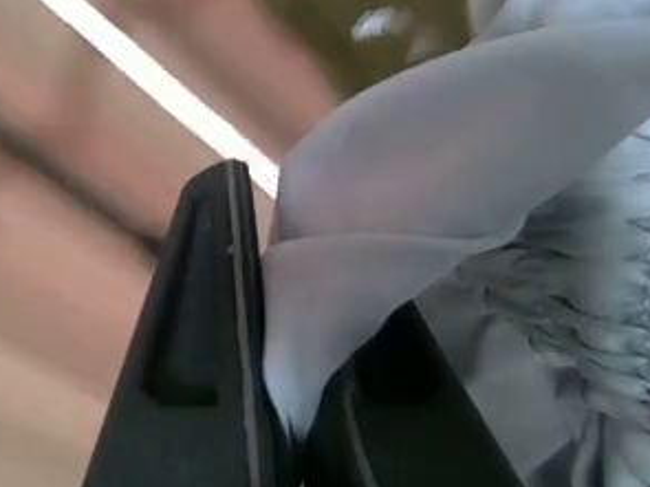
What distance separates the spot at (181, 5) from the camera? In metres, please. Approximately 0.784 metres.
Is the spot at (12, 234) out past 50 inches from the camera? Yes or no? No.
